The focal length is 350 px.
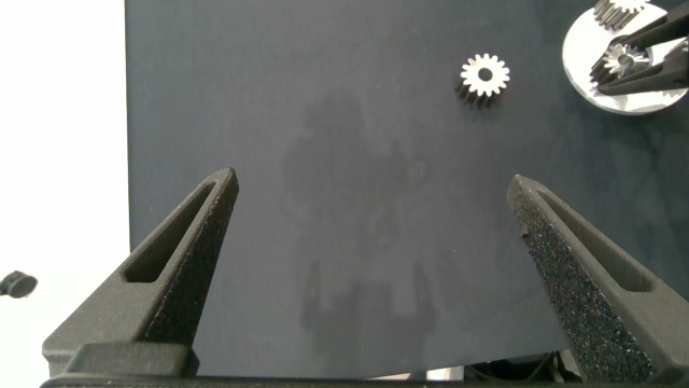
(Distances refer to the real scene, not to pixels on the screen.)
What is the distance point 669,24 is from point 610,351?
1.274ft

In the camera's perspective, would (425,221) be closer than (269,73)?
Yes

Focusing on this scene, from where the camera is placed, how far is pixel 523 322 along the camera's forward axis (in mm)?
349

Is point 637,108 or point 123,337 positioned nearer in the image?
point 123,337

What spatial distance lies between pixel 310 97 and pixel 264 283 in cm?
21.8

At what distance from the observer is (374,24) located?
428 millimetres

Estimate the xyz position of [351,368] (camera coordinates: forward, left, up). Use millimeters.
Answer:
(350, -7, -175)

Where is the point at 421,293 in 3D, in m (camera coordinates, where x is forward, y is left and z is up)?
(0.360, -0.080, -0.103)

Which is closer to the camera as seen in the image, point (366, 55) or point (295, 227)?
point (295, 227)

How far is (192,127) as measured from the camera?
0.411 meters

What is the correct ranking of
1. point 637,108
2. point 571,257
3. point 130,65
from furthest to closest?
1. point 130,65
2. point 637,108
3. point 571,257

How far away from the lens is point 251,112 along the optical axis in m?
0.412

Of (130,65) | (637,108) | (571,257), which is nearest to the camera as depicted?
(571,257)

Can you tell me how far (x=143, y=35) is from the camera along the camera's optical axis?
1.448 feet

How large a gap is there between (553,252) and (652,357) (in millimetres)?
35

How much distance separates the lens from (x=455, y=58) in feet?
1.350

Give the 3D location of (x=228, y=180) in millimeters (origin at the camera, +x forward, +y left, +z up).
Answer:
(115, 38, 4)

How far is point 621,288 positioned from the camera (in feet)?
0.253

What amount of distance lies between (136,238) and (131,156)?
97mm

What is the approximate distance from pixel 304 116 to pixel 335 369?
0.275 meters

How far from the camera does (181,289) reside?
0.080 meters

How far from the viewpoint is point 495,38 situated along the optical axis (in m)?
0.414

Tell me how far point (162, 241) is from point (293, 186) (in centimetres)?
30.4
